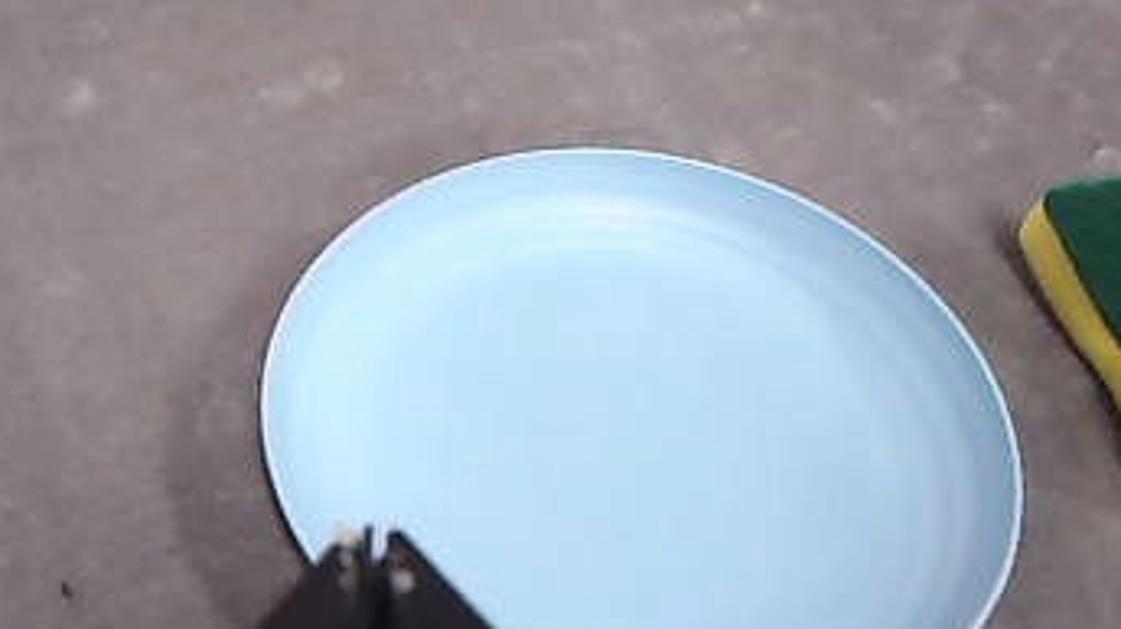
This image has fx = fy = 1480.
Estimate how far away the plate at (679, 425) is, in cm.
39.7
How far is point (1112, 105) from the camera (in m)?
0.537
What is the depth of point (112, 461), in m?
0.416
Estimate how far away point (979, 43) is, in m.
0.560
